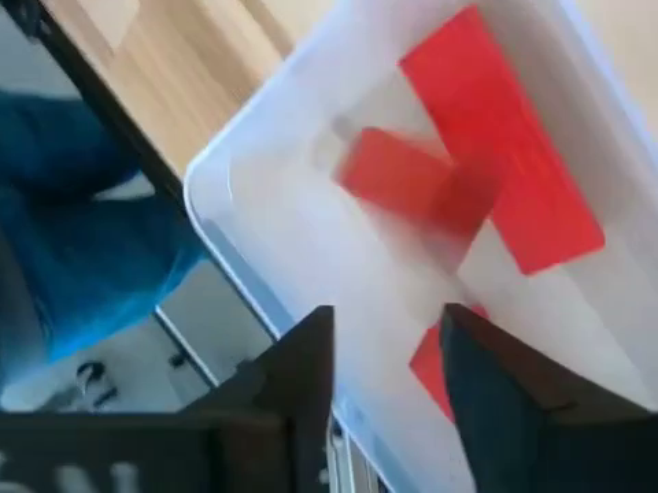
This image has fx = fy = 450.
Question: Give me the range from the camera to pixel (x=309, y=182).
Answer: around 21.8 cm

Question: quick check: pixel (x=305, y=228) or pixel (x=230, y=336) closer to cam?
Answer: pixel (x=305, y=228)

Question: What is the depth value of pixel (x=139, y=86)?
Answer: around 25.0 cm

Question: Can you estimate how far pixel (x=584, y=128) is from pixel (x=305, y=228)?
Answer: around 13.3 cm

